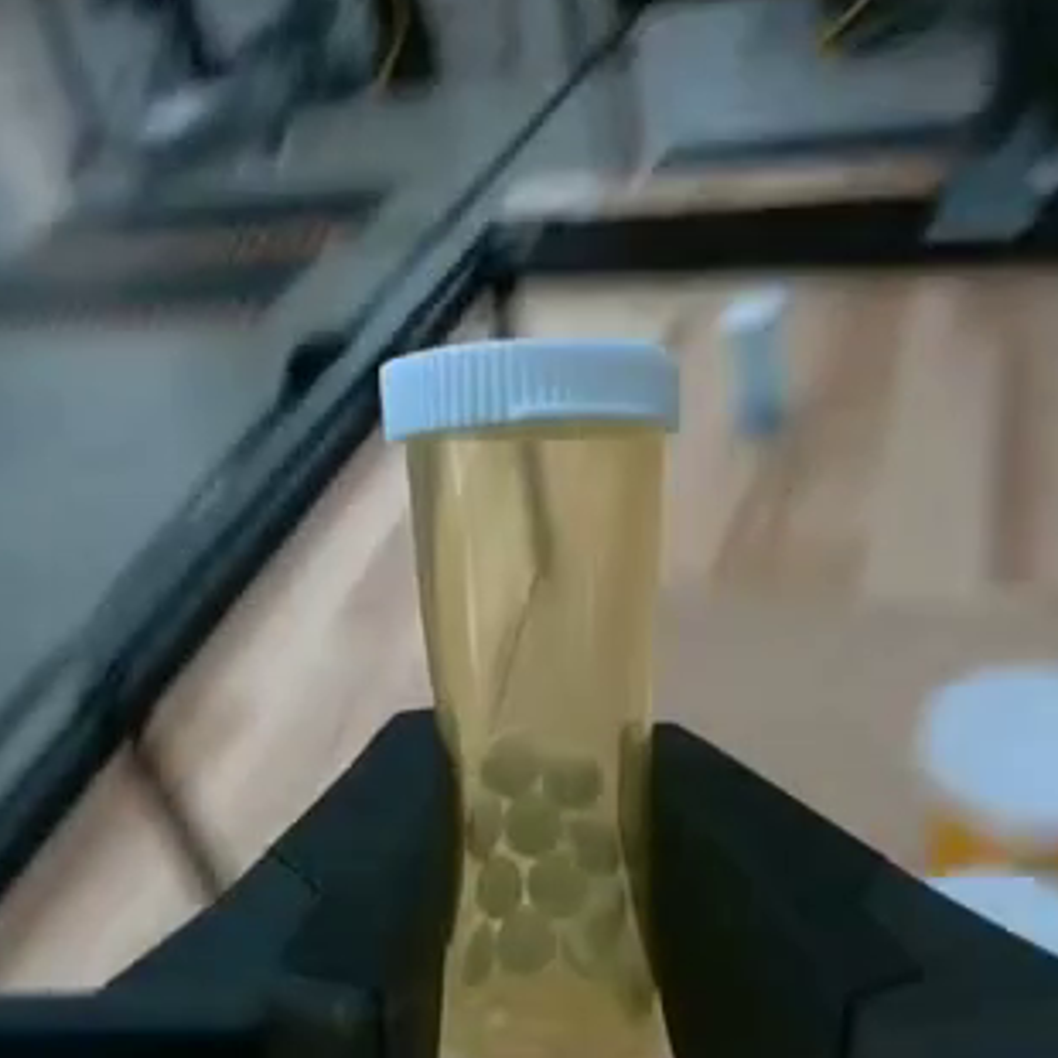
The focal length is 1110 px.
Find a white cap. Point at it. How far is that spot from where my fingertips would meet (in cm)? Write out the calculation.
Where the fingertips would meet: at (545, 767), depth ≈ 11.0 cm
White cap: at (476, 387), depth ≈ 8.8 cm
Ahead = object depth − fingertip depth = 8.8 − 11.0 = -2.2 cm
Right of the fingertips ≈ -0.7 cm
Down from the fingertips ≈ -3.4 cm
Straight-line distance = √(ahead² + right² + down²) = √((-2.2)² + (-0.7)² + (-3.4)²) = 4.1 cm
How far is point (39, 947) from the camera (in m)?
0.389
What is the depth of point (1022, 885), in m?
0.205
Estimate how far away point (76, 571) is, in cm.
217.8
